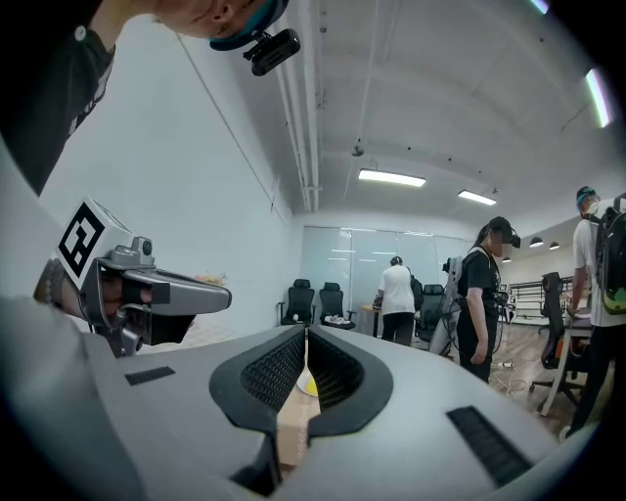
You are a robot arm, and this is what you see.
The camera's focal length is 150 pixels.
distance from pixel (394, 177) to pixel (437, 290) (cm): 182
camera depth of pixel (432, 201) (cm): 297
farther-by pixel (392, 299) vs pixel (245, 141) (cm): 61
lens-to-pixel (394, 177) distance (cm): 195
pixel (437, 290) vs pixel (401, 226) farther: pixel (401, 226)
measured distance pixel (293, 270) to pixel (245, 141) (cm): 224
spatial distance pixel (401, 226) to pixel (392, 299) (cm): 192
